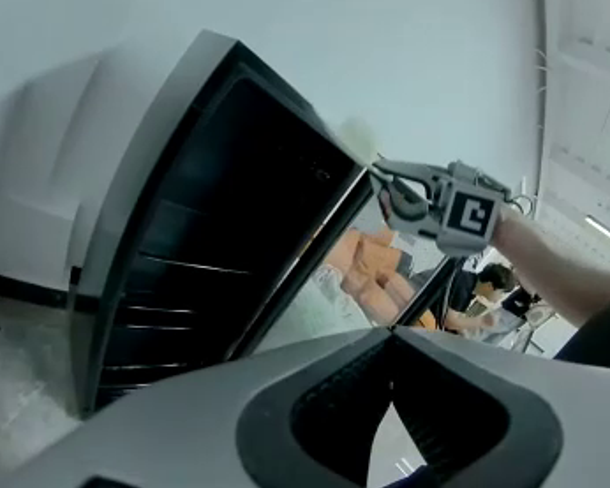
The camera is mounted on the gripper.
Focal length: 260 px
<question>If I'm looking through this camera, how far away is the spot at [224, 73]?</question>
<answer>12.7 in</answer>
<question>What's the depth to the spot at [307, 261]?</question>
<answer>23.7 in</answer>
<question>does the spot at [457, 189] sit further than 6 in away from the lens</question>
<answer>yep</answer>
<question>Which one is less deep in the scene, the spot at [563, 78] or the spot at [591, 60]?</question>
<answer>the spot at [591, 60]</answer>
